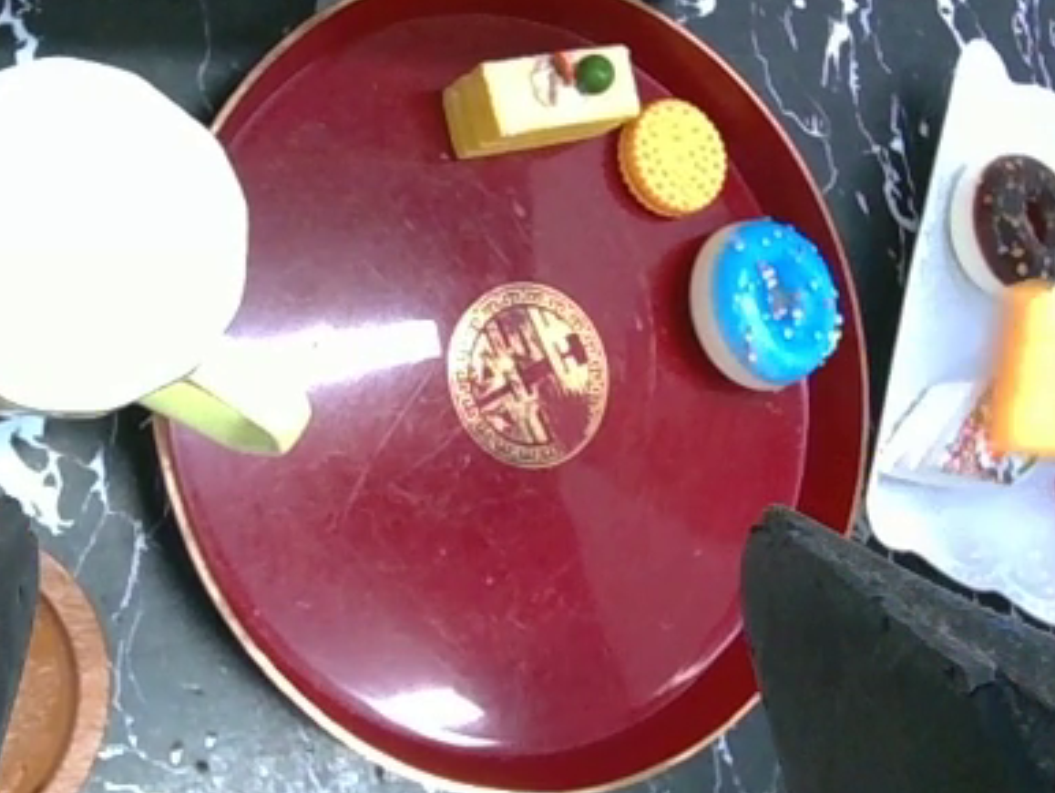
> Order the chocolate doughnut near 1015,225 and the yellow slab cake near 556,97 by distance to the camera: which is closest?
the yellow slab cake
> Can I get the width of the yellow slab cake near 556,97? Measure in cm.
3.3 centimeters
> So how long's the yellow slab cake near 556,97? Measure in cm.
7.1 centimeters
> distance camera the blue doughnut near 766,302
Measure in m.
0.466 meters
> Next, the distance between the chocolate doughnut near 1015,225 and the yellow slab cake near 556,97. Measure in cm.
25.3 centimeters
